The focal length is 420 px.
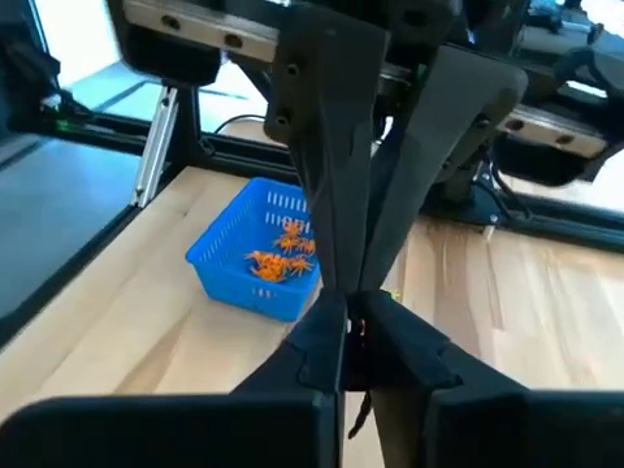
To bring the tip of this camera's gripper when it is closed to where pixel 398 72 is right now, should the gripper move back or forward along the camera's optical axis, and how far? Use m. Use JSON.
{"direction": "forward", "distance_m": 0.029}

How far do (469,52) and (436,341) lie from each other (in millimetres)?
84

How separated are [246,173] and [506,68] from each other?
0.489 meters

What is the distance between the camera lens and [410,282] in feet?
1.468

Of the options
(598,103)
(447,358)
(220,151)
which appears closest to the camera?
(447,358)

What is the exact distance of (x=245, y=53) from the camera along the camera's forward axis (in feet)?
0.460

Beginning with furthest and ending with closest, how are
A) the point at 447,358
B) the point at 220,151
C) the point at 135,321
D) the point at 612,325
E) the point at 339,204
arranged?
the point at 220,151
the point at 612,325
the point at 135,321
the point at 339,204
the point at 447,358

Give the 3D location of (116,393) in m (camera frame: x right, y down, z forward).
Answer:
(-0.149, 0.121, 0.323)

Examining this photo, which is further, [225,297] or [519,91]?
[225,297]

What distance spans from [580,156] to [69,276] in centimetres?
43.0

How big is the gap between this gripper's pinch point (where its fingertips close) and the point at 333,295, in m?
0.012

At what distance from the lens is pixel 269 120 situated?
5.83 inches

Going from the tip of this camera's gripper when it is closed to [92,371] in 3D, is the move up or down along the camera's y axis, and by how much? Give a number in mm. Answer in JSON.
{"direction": "down", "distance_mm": 90}

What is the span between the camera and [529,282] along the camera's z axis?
18.22 inches

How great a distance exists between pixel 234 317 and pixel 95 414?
0.365 metres

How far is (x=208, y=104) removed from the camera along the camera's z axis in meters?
0.766

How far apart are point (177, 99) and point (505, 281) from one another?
1.482ft

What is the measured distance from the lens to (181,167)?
59.3cm

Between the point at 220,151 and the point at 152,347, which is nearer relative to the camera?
the point at 152,347

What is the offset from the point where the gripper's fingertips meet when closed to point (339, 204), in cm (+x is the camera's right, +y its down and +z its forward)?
(-0.6, -2.6, 0.3)

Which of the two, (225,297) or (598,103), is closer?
(598,103)

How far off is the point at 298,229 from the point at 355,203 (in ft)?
1.211

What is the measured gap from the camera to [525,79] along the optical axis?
0.389 feet

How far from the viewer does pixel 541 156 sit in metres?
0.174

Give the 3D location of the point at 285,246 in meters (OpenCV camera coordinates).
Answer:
(-0.029, 0.014, 0.466)

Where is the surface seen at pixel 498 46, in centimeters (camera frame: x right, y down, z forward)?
(6.1, -6.1, 13.6)

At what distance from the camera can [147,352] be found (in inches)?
13.94
